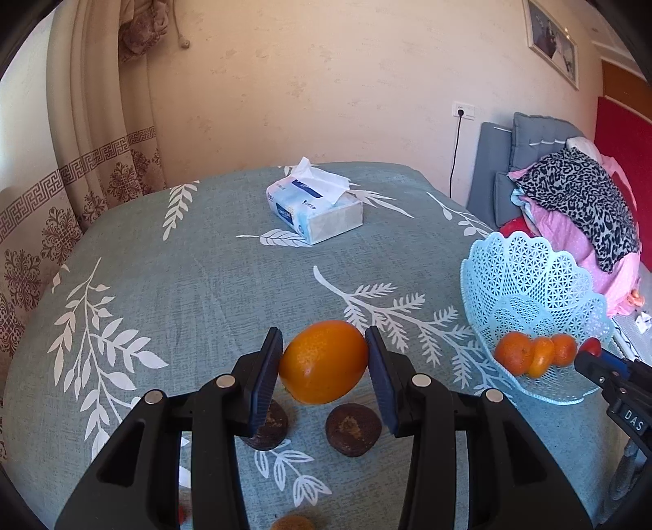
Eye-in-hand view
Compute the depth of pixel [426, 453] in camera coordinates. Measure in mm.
roughly 46 mm
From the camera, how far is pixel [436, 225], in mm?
roughly 370 mm
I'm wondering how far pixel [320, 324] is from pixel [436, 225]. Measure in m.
roughly 0.328 m
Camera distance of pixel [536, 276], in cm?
roughly 23.8 cm
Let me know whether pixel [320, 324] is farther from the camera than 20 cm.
nope
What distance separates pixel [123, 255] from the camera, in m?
roughly 0.312 m
